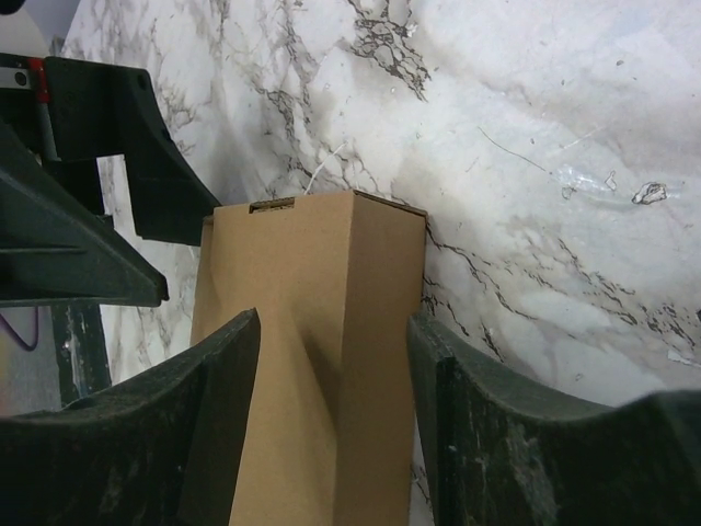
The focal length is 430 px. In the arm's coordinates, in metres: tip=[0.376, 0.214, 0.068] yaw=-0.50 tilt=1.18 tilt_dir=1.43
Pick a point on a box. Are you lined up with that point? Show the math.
Box: at (326, 265)
Where the gripper would land if lowered straight down: (335, 318)
Offset right in the picture ~ -0.003 m
Offset up in the picture ~ 0.019 m
Picture right, in the arm's axes = (cos(yaw), sin(yaw)) = (cos(-0.50), sin(-0.50)) = (0.878, -0.479)
Picture up, in the arm's axes = (-sin(yaw), cos(yaw)) = (0.479, 0.878)
Move = offset right * picture right + offset up * picture up = -0.003 * (0.878, -0.479) + 0.019 * (0.479, 0.878) = (0.006, 0.018) m
Target = tip + move = (0.376, 0.214) + (0.006, 0.018) = (0.382, 0.232) m
Distance to move = sqrt(0.006**2 + 0.018**2) = 0.019 m
Lined up (within 0.02 m)? 0.019 < 0.02, so yes
